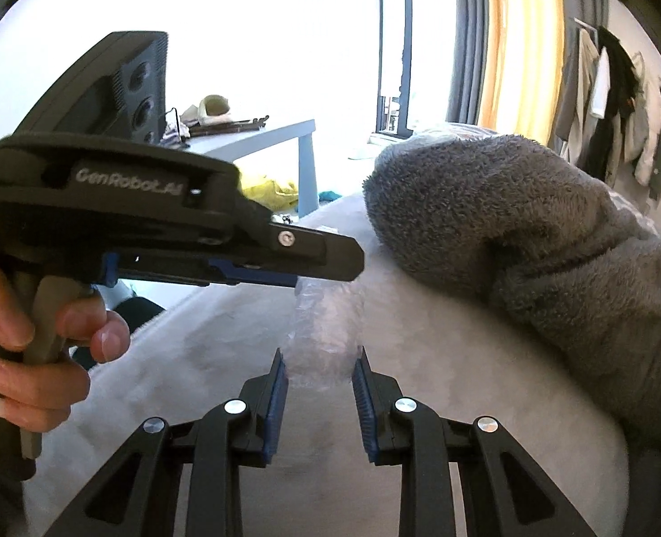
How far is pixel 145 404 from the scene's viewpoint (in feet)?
0.42

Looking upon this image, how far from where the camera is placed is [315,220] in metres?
0.30

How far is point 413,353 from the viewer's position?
0.582 ft

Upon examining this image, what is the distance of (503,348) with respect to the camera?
181mm

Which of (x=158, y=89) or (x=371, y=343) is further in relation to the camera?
(x=371, y=343)

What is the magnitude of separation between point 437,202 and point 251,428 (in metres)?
0.17

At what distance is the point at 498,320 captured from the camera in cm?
19.9

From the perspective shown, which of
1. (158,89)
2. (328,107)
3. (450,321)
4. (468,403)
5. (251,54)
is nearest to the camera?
(158,89)

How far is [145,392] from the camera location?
0.445 ft

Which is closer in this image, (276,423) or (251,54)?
(276,423)

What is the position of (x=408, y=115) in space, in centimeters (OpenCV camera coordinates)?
(63.6, -124.2, 193.1)

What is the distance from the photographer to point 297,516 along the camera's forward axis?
9.4 cm

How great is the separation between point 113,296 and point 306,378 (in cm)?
56.7

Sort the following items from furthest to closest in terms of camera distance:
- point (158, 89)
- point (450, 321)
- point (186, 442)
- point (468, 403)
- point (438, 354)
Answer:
1. point (450, 321)
2. point (438, 354)
3. point (468, 403)
4. point (158, 89)
5. point (186, 442)

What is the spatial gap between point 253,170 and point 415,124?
5.002ft

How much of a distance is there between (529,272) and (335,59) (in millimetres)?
1806

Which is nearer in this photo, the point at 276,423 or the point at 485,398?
the point at 276,423

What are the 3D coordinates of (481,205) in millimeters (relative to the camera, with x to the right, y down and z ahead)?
(96, -41, 154)

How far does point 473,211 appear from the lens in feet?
0.52

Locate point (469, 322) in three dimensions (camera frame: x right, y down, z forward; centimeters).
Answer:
(11.3, 4.2, 19.9)

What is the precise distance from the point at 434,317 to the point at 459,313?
0.080 feet

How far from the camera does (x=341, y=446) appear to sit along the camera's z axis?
0.13 m

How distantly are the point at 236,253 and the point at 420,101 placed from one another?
7.511ft
